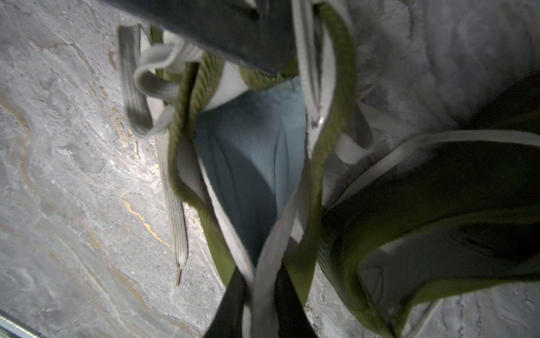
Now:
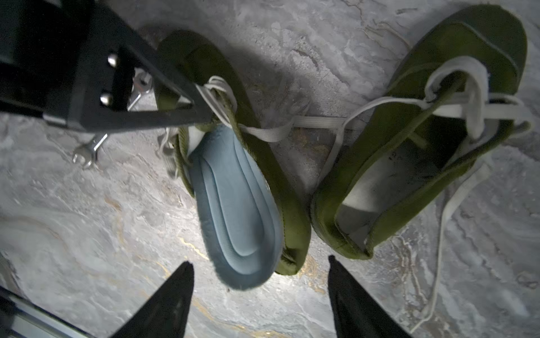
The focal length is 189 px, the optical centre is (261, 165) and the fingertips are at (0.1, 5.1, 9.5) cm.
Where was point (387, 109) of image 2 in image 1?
[520, 160]
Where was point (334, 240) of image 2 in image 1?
[354, 298]
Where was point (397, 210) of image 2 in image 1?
[445, 287]
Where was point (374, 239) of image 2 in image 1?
[404, 314]
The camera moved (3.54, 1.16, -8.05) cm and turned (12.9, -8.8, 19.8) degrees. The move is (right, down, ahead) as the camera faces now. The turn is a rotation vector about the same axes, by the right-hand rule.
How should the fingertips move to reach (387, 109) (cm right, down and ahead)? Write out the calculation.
Match in image 1: (520, 160)
Lens distortion: small
With the camera's turn undone = (520, 160) rotated by (-12.9, 8.8, -19.8) degrees = (596, 92)
Disparity in x = 596 − 387 = 209 px
Pixels from centre = 596 − 261 = 335 px
Depth = (focal length × move right − pixels from centre × move ahead) ÷ disparity = (189 × 3.54 − 335 × (-8.05)) ÷ 209 = (669.06 − (-2696.75)) ÷ 209 = 3365.81 ÷ 209 = 16.1 cm
Right of the camera ≈ 10.8 cm
Down from the camera ≈ -4.4 cm
Offset = (right, down, depth) − fingertips = (10.8, -4.4, 16.1) − (0.1, 5.1, 9.5) = (10.7, -9.5, 6.6) cm
Is that point where the fingertips would close? no
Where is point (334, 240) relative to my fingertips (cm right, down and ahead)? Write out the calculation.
Match in image 1: (354, 298)
Lens distortion: small
With the camera's turn undone = (354, 298) rotated by (-12.9, 8.8, -19.8) degrees = (483, 335)
Disparity in x = 483 − 334 = 149 px
Pixels from centre = 483 − 261 = 222 px
Depth = (focal length × move right − pixels from centre × move ahead) ÷ disparity = (189 × 3.54 − 222 × (-8.05)) ÷ 149 = (669.06 − (-1787.1)) ÷ 149 = 2456.16 ÷ 149 = 16.5 cm
Right of the camera ≈ 6.4 cm
Down from the camera ≈ 6.1 cm
Offset = (right, down, depth) − fingertips = (6.4, 6.1, 16.5) − (0.1, 5.1, 9.5) = (6.3, 1.0, 7.0) cm
Is that point where the fingertips would close? no
